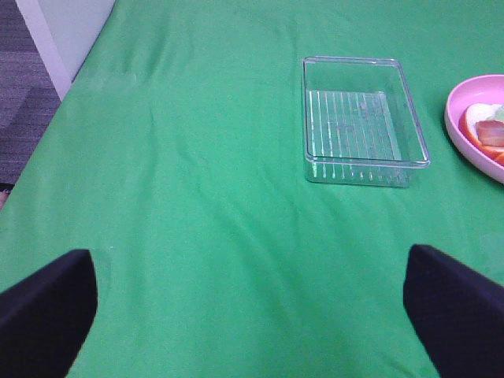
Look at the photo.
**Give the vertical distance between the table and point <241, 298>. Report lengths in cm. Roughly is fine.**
0 centimeters

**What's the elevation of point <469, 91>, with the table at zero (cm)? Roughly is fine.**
2 centimeters

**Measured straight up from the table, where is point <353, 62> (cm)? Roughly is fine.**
4 centimeters

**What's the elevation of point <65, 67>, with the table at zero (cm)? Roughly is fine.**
2 centimeters

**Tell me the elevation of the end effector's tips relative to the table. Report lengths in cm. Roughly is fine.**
25 centimeters

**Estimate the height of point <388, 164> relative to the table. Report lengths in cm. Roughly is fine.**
4 centimeters

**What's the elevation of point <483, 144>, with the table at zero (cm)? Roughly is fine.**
2 centimeters

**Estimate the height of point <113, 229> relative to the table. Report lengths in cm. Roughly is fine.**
0 centimeters

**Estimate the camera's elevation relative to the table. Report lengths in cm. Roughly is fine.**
36 centimeters

